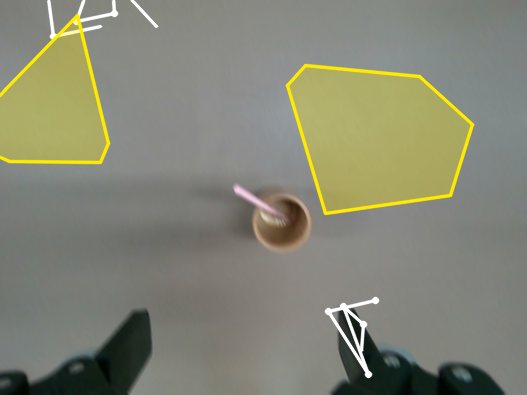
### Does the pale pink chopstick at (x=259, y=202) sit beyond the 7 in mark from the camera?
Yes.

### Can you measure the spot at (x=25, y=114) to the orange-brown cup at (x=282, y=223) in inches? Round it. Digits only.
19

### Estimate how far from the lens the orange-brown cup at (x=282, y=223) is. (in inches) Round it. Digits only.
22

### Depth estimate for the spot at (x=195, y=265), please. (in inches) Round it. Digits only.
23

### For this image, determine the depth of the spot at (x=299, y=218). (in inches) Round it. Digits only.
20

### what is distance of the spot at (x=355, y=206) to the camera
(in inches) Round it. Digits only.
22

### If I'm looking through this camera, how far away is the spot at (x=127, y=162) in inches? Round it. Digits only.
22

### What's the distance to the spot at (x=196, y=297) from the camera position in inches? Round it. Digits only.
24

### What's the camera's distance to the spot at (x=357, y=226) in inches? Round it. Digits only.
23

